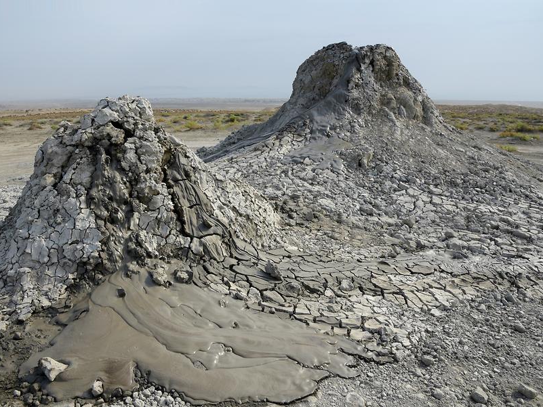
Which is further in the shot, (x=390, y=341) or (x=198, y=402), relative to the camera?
(x=390, y=341)

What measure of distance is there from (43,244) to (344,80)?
7451 millimetres

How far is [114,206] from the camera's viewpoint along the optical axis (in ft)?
12.6

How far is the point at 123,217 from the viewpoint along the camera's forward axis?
3845 millimetres

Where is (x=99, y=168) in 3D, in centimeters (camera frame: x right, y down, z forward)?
(-177, -35, 389)

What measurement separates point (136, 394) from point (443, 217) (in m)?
5.52

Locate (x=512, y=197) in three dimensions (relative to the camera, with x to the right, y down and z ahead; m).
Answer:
(4.51, -0.11, 7.38)

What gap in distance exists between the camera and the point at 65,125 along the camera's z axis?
166 inches

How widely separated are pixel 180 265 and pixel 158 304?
0.55 metres

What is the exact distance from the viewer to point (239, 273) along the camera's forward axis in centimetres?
414

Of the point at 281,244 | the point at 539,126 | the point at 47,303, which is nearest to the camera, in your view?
the point at 47,303

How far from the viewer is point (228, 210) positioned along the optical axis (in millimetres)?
4610

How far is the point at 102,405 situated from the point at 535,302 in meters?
4.54

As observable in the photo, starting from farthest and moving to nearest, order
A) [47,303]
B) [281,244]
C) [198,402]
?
[281,244], [47,303], [198,402]

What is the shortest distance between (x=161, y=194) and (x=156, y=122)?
41.0 inches

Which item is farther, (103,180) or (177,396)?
(103,180)

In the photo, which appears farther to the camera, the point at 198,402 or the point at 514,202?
the point at 514,202

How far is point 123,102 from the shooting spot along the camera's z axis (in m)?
4.32

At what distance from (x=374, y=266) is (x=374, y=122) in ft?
15.7

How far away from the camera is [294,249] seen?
498 cm

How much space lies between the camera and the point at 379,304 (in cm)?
408

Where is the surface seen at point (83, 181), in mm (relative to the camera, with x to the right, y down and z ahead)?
(-1902, -219, 3822)

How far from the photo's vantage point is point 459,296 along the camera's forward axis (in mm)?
4400
